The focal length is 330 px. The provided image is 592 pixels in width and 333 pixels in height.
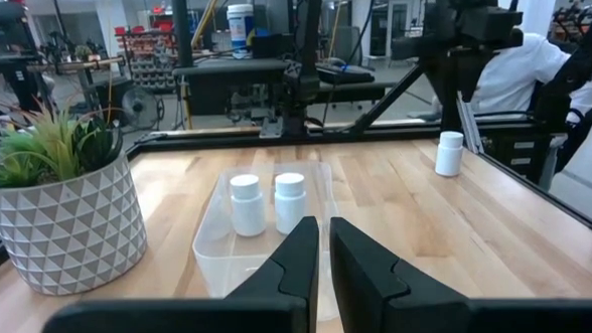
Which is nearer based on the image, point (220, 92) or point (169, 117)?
point (220, 92)

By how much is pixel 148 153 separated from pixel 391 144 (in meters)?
0.548

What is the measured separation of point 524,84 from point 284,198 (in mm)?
1130

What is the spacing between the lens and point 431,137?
2.478 ft

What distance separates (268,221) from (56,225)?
0.235m

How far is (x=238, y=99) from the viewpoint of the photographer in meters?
1.056

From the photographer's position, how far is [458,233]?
0.422 m

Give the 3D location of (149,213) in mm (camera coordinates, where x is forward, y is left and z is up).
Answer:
(505, 229, -74)

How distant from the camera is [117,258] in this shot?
0.357 metres

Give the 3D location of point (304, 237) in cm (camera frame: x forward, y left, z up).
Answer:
(8.9, -0.2, -2.0)

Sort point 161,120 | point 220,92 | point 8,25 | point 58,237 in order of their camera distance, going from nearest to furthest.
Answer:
1. point 58,237
2. point 220,92
3. point 8,25
4. point 161,120

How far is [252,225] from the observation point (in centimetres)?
40.4

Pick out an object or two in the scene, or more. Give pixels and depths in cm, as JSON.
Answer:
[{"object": "basket", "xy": [211, 242], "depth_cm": 35.1}]

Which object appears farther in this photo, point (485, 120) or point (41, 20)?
point (41, 20)

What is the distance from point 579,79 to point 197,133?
2.800ft

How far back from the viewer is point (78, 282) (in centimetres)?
34.1

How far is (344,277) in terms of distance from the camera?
82 millimetres

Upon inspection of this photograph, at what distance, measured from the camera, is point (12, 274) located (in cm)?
38.9
